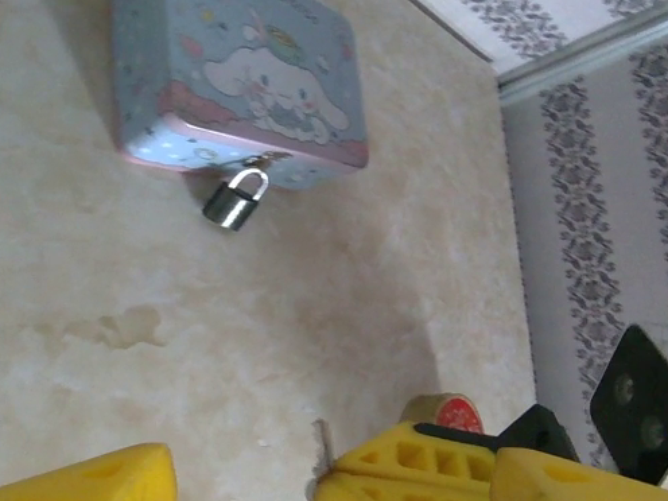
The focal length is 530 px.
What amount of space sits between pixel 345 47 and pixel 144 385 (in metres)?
0.293

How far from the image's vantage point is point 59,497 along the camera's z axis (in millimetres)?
69

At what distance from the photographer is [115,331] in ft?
1.046

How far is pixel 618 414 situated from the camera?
0.539 feet

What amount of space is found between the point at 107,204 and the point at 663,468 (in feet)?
1.032

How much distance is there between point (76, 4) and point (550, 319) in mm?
726

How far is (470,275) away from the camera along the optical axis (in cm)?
65.9

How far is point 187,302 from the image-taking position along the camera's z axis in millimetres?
361

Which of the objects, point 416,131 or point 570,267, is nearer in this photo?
point 416,131

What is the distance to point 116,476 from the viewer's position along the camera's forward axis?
0.251ft

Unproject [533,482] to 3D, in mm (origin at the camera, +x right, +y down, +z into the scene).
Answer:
(29, 34, 76)

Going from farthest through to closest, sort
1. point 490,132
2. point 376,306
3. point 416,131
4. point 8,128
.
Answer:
1. point 490,132
2. point 416,131
3. point 376,306
4. point 8,128

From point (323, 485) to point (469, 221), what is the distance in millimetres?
566

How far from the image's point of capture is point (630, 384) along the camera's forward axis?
161mm

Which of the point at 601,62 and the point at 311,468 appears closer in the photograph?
the point at 311,468

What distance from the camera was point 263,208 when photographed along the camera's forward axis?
429 millimetres

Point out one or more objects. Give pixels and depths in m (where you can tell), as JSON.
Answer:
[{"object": "pale-blue cartoon tin", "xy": [244, 66], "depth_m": 0.342}, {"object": "padlock", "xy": [235, 199], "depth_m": 0.376}, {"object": "key", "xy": [323, 446]}]

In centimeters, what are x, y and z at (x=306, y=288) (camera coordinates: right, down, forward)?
(-2.3, 3.3, 44.5)
